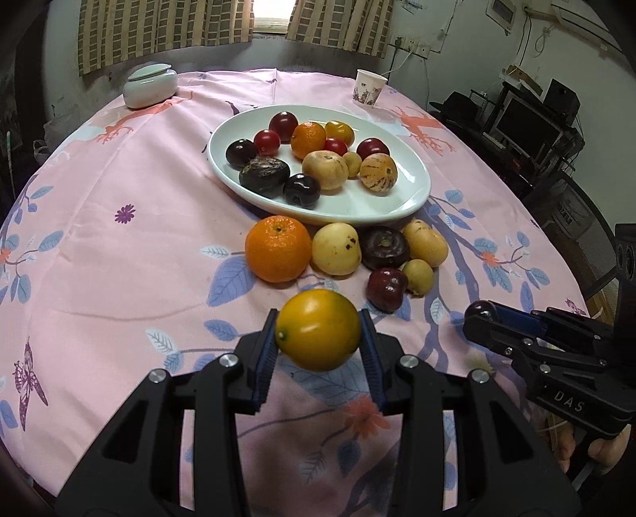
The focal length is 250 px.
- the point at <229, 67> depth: 0.862 m
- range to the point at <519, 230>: 0.282 m
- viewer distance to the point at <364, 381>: 0.137 m
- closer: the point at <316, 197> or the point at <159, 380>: the point at <159, 380>
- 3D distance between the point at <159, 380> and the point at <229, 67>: 1.279 m
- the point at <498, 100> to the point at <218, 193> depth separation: 0.788 m
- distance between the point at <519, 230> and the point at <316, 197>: 0.322 m
